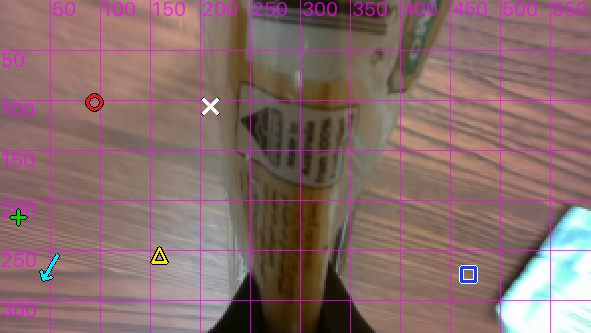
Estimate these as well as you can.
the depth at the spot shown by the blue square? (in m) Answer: 0.184 metres
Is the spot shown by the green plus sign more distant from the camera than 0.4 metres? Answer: no
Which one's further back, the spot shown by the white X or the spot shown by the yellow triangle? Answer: the spot shown by the yellow triangle
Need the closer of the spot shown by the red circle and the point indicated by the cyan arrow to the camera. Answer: the spot shown by the red circle
